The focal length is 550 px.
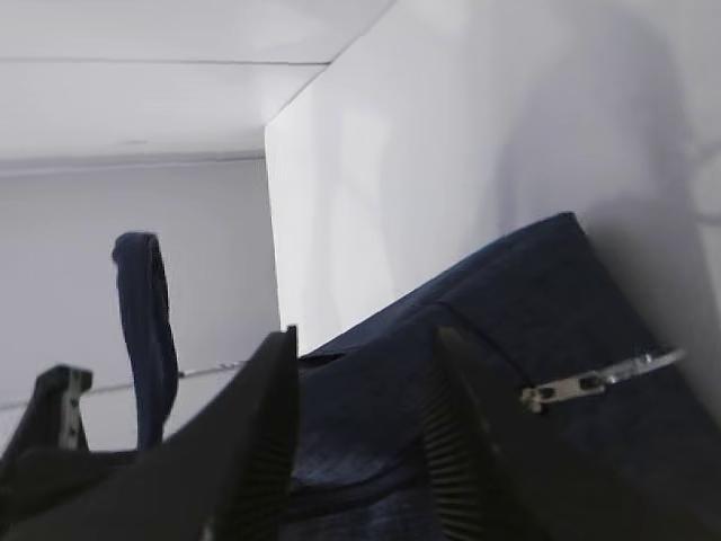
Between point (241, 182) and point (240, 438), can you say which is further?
point (241, 182)

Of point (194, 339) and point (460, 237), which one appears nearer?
point (460, 237)

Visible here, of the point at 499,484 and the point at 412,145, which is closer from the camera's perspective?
the point at 499,484

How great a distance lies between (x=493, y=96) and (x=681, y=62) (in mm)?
119

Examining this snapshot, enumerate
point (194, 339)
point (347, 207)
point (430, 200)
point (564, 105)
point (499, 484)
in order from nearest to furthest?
1. point (499, 484)
2. point (564, 105)
3. point (430, 200)
4. point (347, 207)
5. point (194, 339)

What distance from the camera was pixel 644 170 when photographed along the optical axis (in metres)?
0.226

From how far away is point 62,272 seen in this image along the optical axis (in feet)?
3.102

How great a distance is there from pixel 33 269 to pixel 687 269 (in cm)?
98.6

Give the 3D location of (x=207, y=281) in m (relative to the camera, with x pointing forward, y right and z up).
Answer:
(1.037, -0.291, -0.058)

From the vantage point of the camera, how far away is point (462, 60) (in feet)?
1.124

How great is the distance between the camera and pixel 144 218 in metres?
1.005

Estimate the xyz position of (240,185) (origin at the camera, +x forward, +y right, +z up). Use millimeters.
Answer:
(1067, -237, 125)

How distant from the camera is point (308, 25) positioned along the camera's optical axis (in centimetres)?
44.4

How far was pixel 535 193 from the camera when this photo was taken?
0.288m

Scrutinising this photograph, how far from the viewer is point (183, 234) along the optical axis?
102.6cm

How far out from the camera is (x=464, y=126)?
13.63 inches

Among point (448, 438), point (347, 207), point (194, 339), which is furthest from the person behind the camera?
point (194, 339)

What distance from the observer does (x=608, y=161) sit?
24.2 cm

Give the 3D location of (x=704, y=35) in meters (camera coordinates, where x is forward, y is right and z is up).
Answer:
(0.197, 0.121, 0.076)

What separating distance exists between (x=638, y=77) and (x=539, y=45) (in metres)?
0.065

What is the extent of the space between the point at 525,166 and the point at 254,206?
83.4 centimetres

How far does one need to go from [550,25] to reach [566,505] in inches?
10.13

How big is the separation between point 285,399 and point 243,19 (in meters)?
0.382
